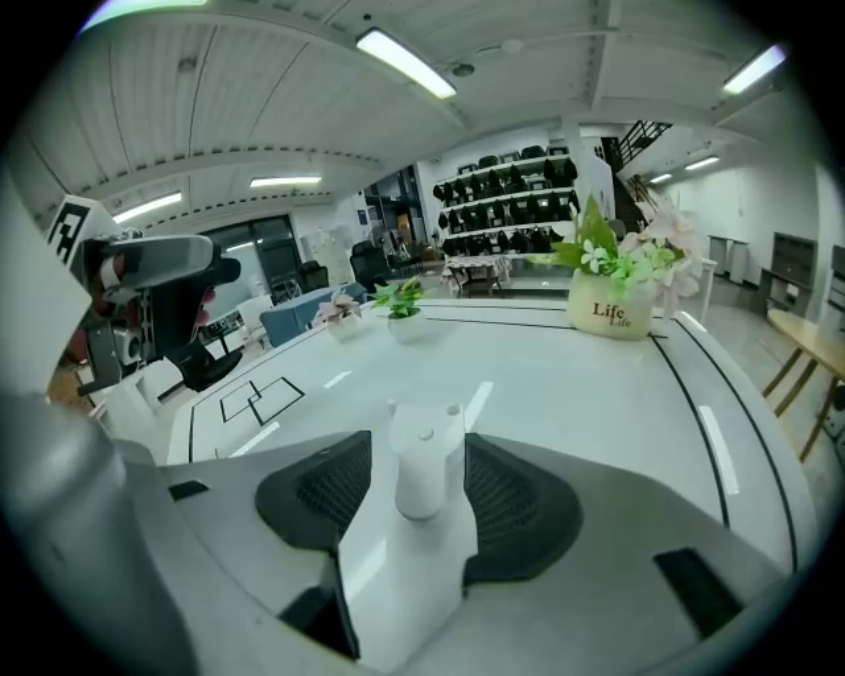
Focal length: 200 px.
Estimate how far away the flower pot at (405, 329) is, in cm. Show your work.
Actual span ≈ 5.1 cm
Edges: (391, 332), (424, 323)
Apparent span = √((424 - 391)² + (332 - 323)²) = 34 px
Depth = focal length × actual span / apparent span = 200 × 5.1 / 34 = 30.0 cm
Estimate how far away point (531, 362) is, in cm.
20.6
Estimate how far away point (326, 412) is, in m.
0.198
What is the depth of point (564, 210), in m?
1.915
